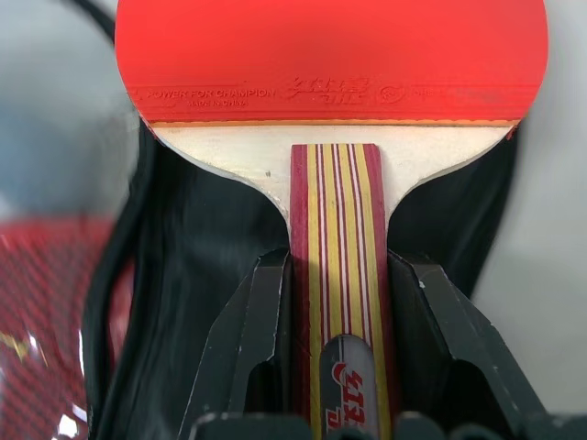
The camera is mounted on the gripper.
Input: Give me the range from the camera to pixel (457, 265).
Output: Estimated at 13.0 cm.
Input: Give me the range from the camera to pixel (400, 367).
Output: Estimated at 7.5 cm.
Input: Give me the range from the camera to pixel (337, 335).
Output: Estimated at 7.7 cm.
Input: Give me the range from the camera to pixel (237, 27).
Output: Estimated at 11.3 cm.
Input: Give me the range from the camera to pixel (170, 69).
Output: Estimated at 11.2 cm.
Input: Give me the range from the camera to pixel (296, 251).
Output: Estimated at 8.6 cm.
